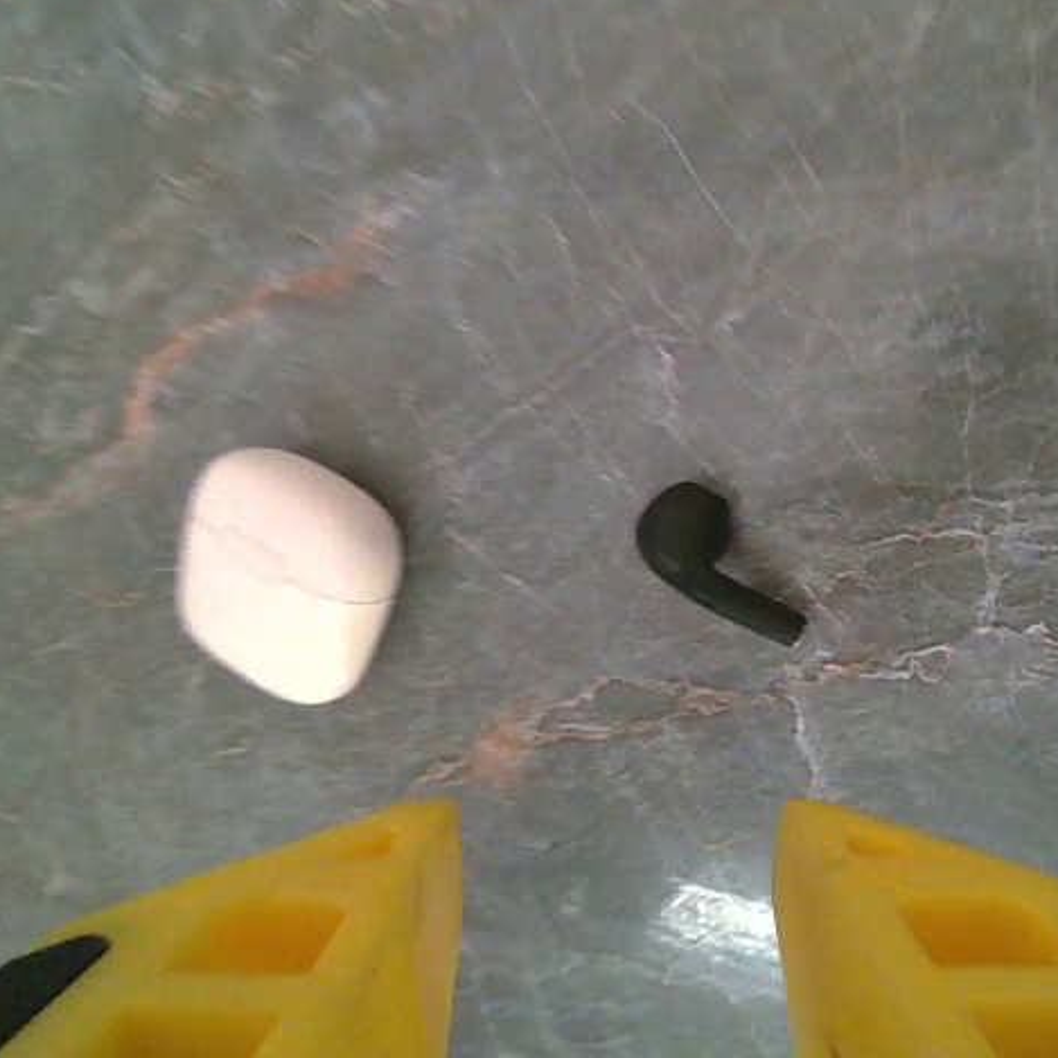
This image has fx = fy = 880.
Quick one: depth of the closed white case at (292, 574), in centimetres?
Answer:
16.3
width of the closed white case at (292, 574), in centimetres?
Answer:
4.5
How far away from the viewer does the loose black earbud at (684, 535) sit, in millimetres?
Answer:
141
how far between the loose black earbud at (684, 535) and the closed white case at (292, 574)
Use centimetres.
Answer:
7.4
